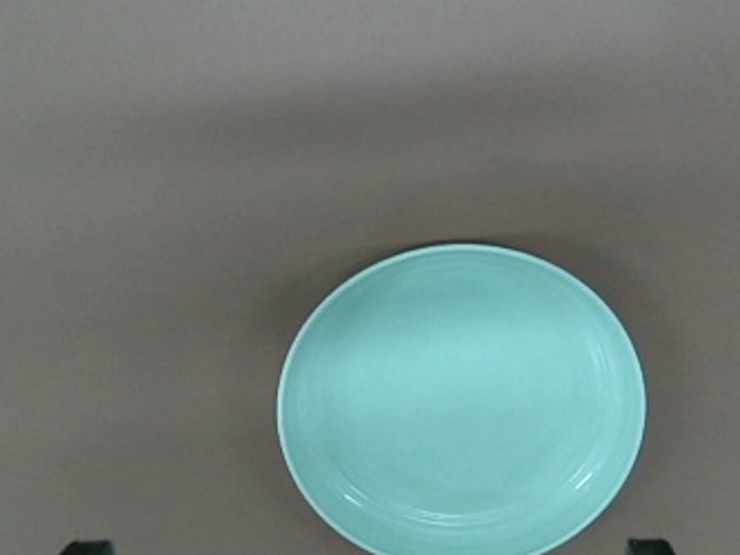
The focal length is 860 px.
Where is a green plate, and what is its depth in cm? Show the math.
Position in the image: (461, 402)
Endpoints: (278, 407), (645, 407)
Size in the image = 645 - 278 = 367 px
Physical size ≈ 19.7 cm
Depth = focal length × physical size / size in the image = 860 × 19.7 / 367 = 46.2 cm
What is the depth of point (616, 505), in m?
0.509
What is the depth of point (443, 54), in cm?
43.2
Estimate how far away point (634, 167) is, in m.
0.451
